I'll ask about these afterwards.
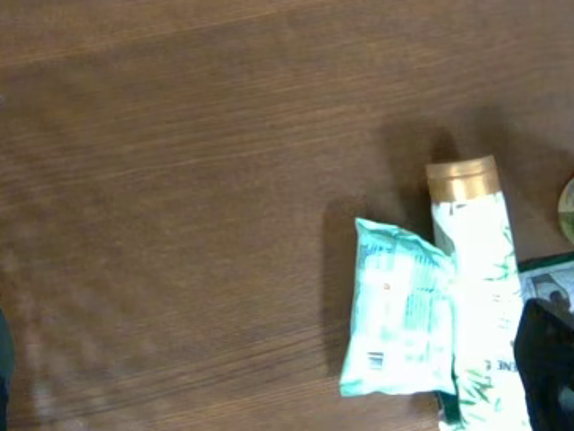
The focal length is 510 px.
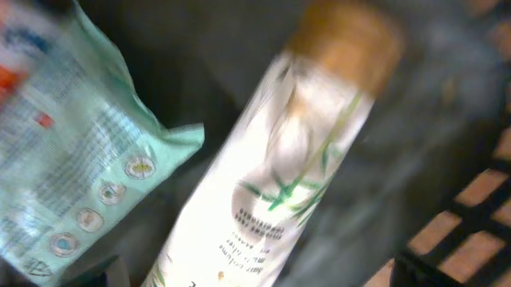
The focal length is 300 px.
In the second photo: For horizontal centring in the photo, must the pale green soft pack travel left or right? right
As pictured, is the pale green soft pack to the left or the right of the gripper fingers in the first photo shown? right
